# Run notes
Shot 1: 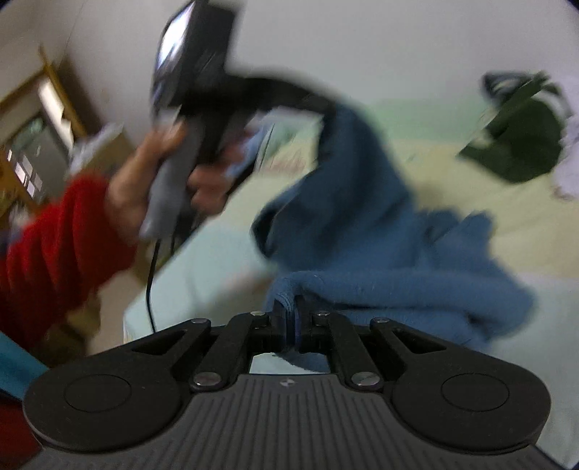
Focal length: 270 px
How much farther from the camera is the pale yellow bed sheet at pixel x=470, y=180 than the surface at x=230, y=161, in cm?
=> That's about 17.7 cm.
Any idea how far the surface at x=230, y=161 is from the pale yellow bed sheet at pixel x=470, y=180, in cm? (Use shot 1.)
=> Around 38.6 cm.
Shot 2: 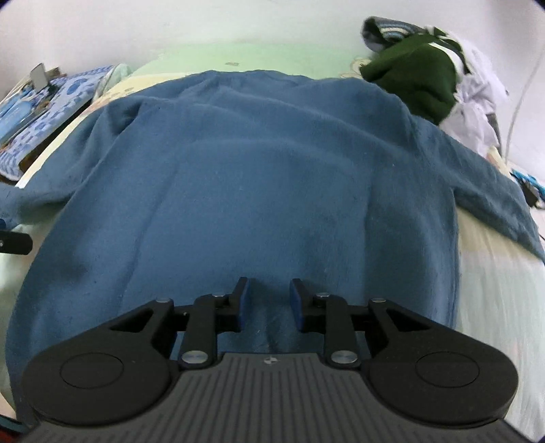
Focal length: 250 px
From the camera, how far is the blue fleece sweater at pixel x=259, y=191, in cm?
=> The blue fleece sweater at pixel x=259, y=191 sits about 21.8 cm away.
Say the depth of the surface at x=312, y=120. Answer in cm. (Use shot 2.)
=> It's 27.6 cm away.
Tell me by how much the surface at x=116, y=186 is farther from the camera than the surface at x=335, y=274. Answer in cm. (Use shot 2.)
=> Looks like 4.5 cm.
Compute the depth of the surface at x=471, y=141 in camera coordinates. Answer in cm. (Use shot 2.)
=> It's about 28.1 cm away.
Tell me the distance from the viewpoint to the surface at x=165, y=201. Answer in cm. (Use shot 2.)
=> Approximately 21.1 cm.
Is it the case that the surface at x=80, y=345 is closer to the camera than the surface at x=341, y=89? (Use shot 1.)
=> no
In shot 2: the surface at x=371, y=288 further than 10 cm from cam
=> yes
